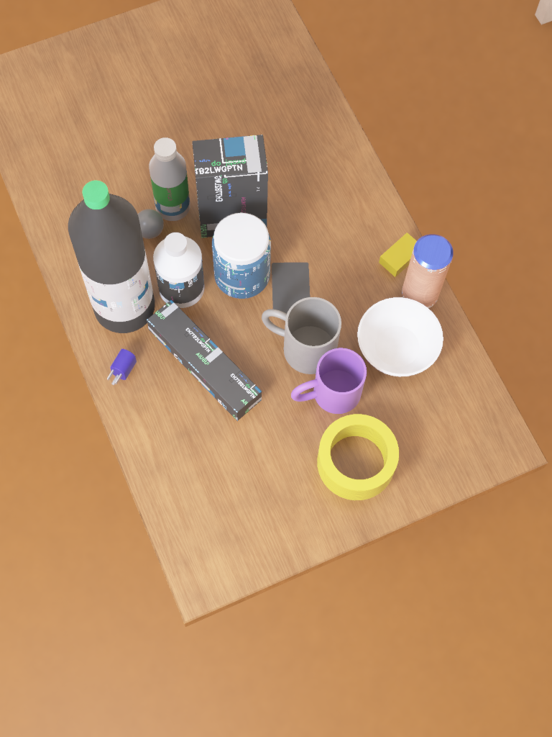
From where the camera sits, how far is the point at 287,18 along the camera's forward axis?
69.72 inches

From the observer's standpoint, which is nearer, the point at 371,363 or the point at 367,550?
the point at 371,363

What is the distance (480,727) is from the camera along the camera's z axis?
79.57 inches

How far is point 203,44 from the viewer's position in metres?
1.75

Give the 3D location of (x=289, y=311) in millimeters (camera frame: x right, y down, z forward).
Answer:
(18, -76, 1475)

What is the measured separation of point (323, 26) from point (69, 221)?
144.0 cm

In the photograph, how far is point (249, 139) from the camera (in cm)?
149.1

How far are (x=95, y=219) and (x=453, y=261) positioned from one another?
1224 millimetres

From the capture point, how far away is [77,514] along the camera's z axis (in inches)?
84.83

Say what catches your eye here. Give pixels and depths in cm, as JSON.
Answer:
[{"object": "ball", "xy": [150, 223], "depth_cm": 158.1}]

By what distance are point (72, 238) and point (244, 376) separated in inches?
12.06

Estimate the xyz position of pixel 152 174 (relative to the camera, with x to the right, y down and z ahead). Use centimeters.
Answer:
(-17.2, -26.9, 153.1)

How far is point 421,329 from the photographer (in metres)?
1.56

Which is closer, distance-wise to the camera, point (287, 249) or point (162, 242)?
point (162, 242)

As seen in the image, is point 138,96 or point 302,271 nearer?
point 302,271

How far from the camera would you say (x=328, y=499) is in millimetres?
1476

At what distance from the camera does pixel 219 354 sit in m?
1.51

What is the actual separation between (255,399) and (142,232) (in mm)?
302
